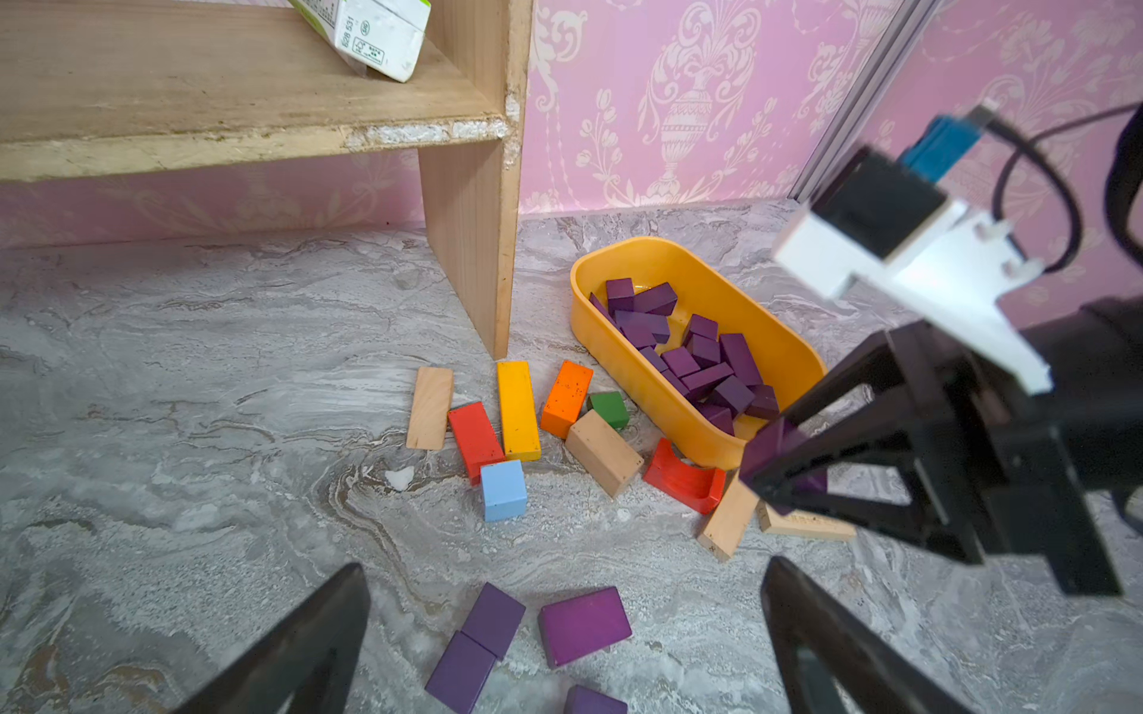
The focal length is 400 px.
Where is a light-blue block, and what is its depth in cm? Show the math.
Position in the image: (502, 477)
Edge pixels: (482, 493), (525, 486)
Span in the image = sqrt((525 - 482)^2 + (493 - 486)^2) = 44 px
Physical span: about 3.0 cm
Distance = focal length * physical span / span in the image = 400 * 3.0 / 44 = 27.3 cm
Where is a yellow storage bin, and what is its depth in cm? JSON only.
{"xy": [652, 261], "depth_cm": 47.6}
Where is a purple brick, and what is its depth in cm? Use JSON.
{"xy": [585, 623], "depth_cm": 25.6}
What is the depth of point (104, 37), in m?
0.220
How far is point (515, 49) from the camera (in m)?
0.218
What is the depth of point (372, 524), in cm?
28.7
